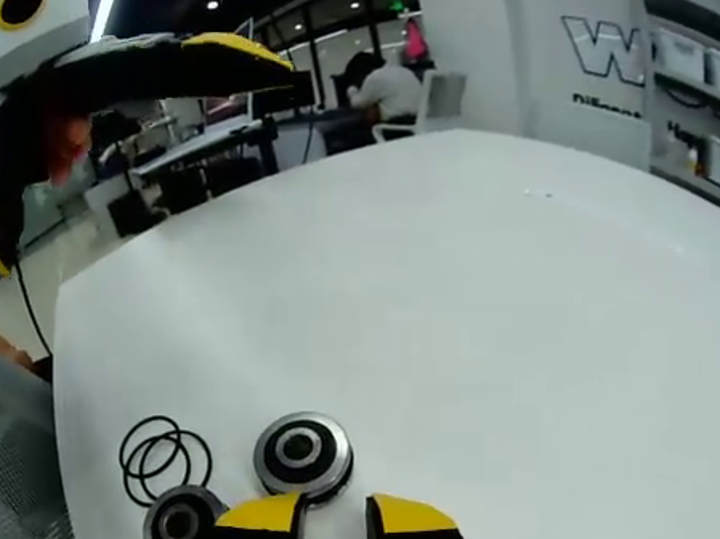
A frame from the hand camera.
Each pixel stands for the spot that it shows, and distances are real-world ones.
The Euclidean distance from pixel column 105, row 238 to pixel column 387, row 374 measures 153.3in.
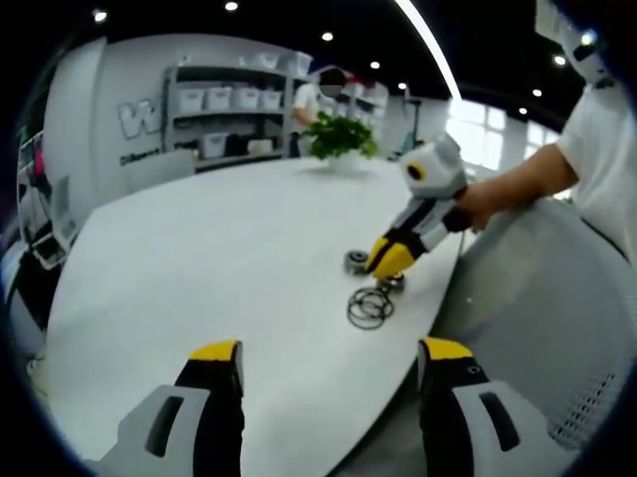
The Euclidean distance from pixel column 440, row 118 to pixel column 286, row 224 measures 204.7in.
